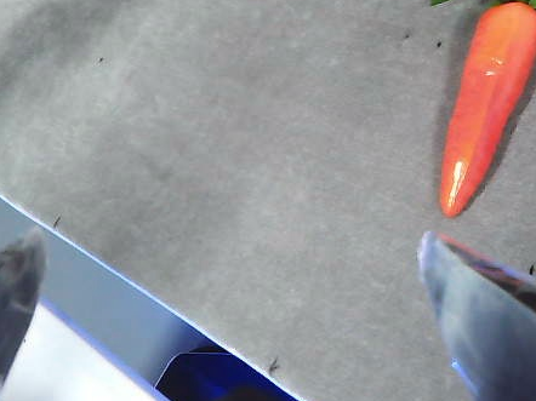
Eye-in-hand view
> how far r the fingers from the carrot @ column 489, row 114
252 mm.
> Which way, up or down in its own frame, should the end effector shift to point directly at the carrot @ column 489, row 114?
Down.
